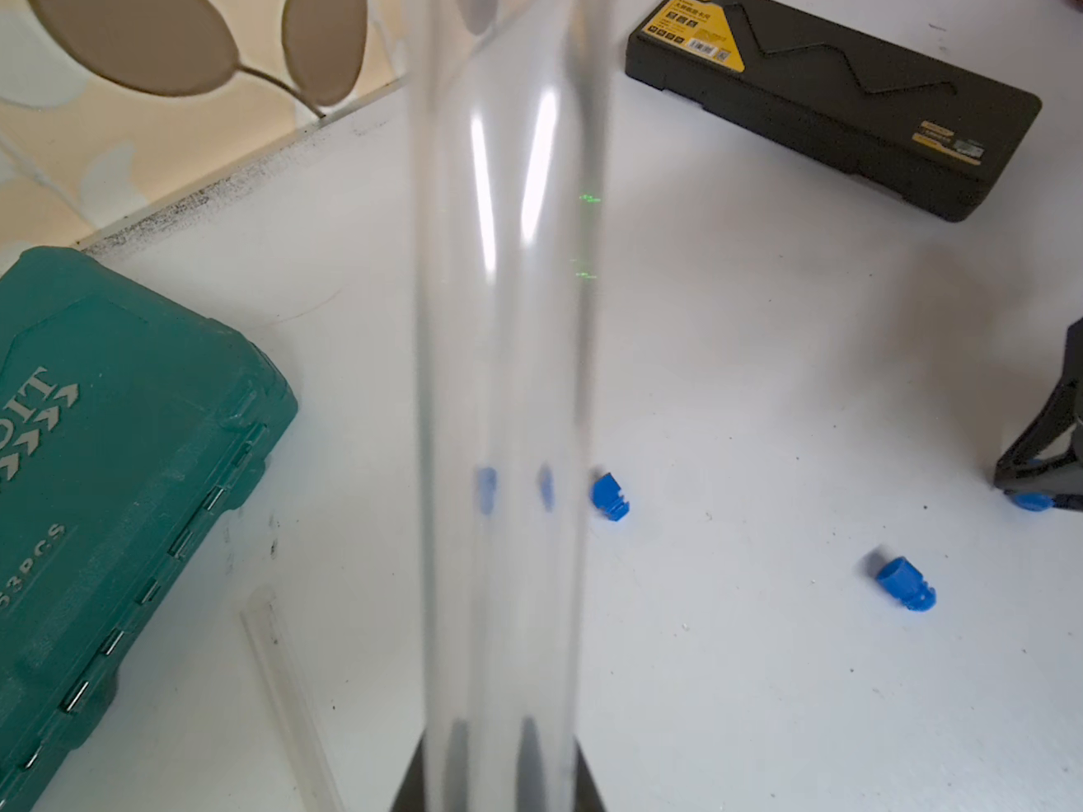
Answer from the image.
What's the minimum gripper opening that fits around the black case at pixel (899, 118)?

approximately 88 mm

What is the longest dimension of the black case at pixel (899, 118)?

approximately 242 mm

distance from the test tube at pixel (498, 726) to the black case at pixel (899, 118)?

approximately 415 mm

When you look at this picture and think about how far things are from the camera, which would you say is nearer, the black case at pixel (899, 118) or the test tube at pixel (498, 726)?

the test tube

